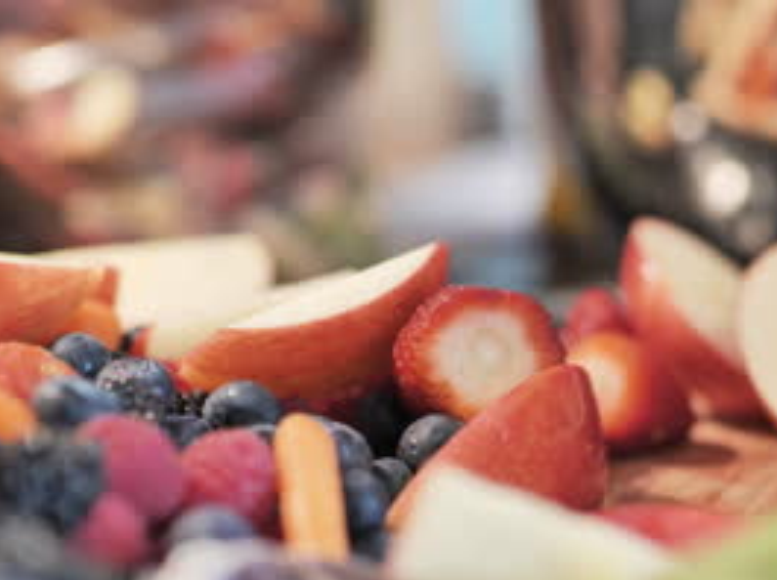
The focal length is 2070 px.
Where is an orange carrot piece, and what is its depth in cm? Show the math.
Location: (312, 487)
Opposite edges: (297, 414), (323, 558)
Apparent size = √((323 − 297)² + (558 − 414)²) = 146 px
True size ≈ 2.6 cm
Depth = focal length × true size / apparent size = 2070 × 2.6 / 146 = 36.9 cm
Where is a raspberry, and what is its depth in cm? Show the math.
Location: (139, 464)
Opposite edges: (101, 417), (174, 511)
Apparent size = √((174 − 101)² + (511 − 417)²) = 119 px
True size ≈ 2.0 cm
Depth = focal length × true size / apparent size = 2070 × 2.0 / 119 = 34.8 cm
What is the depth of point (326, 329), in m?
0.42
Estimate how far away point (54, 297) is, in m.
0.43
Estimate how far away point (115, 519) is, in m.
0.34
